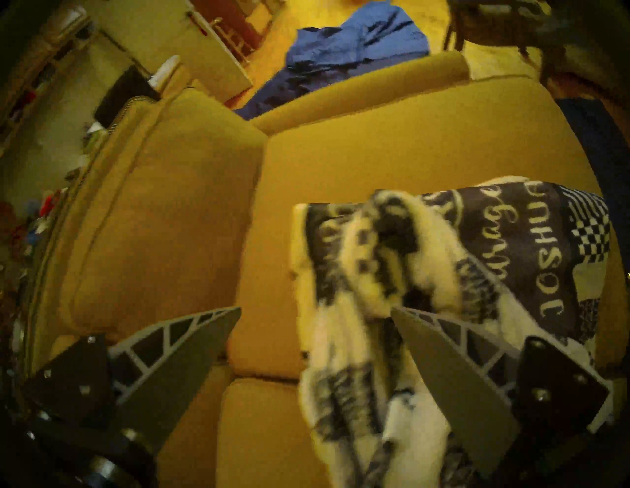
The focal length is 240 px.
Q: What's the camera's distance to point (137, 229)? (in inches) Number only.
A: 16.0
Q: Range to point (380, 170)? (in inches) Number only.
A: 16.5
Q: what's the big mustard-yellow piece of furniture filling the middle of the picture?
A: a couch
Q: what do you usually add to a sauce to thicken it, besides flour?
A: cornstarch
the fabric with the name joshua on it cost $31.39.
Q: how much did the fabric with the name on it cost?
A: $31.39
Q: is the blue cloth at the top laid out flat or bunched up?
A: bunched up
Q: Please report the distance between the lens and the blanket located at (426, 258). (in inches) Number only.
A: 6.7
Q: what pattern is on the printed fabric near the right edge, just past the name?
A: it has a black and white checkered pattern.
